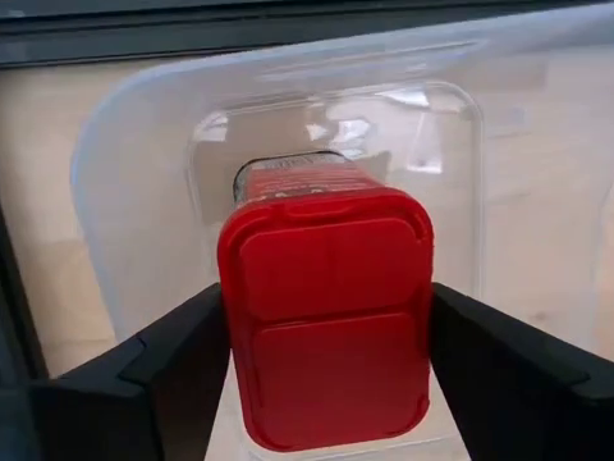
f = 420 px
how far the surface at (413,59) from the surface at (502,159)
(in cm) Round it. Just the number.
6
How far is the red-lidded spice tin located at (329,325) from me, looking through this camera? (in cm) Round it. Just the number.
9
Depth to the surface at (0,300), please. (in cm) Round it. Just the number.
15
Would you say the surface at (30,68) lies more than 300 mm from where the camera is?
no
